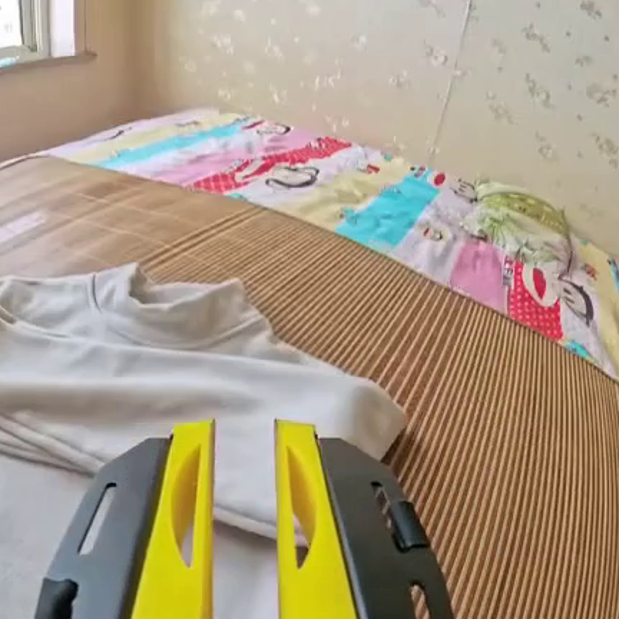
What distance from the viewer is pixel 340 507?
81 mm

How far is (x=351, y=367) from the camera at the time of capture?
0.386 m

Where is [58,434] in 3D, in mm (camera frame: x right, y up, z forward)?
(-177, -79, 237)

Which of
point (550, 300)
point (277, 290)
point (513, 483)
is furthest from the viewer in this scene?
point (550, 300)

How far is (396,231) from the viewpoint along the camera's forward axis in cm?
72.4

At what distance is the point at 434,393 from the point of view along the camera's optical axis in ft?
1.260

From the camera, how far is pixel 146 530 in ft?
0.223

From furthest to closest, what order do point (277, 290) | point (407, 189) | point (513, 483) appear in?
1. point (407, 189)
2. point (277, 290)
3. point (513, 483)

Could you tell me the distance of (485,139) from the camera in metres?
1.089

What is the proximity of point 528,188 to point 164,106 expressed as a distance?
1.283m

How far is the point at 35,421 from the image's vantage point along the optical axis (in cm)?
24.1

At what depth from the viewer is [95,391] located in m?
0.264

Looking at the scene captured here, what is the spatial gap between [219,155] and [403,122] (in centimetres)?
57.6

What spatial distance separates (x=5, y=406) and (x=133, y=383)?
10.6 cm

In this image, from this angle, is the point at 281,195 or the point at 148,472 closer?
the point at 148,472

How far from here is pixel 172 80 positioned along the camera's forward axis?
4.646 feet

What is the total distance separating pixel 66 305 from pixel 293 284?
0.835ft

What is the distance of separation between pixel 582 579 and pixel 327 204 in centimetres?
67.0

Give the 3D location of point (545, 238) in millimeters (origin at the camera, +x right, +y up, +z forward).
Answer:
(509, 182, 827)

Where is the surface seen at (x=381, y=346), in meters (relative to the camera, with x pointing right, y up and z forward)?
(0.077, -0.036, 0.428)

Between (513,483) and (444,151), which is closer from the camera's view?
(513,483)

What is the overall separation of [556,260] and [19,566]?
0.969 metres

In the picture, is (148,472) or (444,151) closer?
(148,472)
